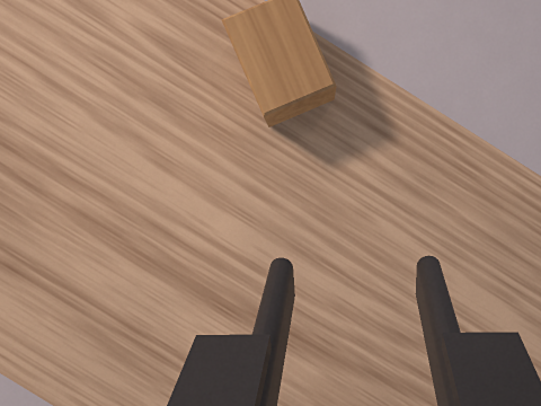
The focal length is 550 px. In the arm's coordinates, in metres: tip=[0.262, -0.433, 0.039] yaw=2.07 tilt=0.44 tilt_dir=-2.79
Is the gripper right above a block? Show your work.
Block: at (281, 59)
Spot straight below the gripper: (338, 254)
Error right in the picture ≈ -0.026 m
Error up in the picture ≈ 0.092 m
Picture right, in the arm's axes = (cos(yaw), sin(yaw)) = (cos(2.07), sin(2.07)) = (-0.479, 0.878)
Picture up, in the arm's axes = (-sin(yaw), cos(yaw)) = (-0.878, -0.479)
Move = error right * picture right + error up * picture up = -0.026 * (-0.479, 0.878) + 0.092 * (-0.878, -0.479) = (-0.068, -0.067) m
Target = tip + move = (0.262, -0.433) + (-0.068, -0.067) = (0.194, -0.500) m
Length of the move = sqrt((-0.068)^2 + (-0.067)^2) = 0.095 m
Lined up (within 0.02 m)? 0.095 >= 0.02, so no
